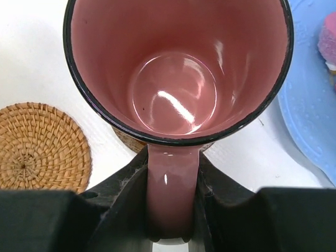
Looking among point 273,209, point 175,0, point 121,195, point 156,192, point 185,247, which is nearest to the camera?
point 273,209

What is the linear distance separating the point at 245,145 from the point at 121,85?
0.132m

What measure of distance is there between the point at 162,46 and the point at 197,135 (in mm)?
77

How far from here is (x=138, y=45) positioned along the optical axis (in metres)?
0.134

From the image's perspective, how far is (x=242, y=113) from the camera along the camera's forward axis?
0.310 feet

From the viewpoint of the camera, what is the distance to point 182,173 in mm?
91

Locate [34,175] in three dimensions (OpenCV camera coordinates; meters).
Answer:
(-0.112, 0.041, 0.208)

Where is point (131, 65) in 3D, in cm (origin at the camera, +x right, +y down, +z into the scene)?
(-2.0, -3.5, 14.0)

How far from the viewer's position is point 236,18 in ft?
0.359

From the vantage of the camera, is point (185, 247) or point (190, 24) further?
point (185, 247)

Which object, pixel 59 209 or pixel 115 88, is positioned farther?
pixel 115 88

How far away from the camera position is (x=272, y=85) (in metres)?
0.088

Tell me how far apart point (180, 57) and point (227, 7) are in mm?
47

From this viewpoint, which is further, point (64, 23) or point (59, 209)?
point (64, 23)

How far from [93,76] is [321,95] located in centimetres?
20.8

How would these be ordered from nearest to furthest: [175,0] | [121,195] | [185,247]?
[121,195]
[175,0]
[185,247]

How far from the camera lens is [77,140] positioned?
0.213 m

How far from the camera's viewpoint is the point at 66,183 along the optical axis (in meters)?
0.208

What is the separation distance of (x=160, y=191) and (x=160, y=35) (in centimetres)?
8.7

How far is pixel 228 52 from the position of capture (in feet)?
0.412

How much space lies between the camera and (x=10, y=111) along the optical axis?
216 mm

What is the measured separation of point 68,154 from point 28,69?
3.41 inches

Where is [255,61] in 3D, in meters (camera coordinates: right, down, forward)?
(0.039, -0.029, 0.106)
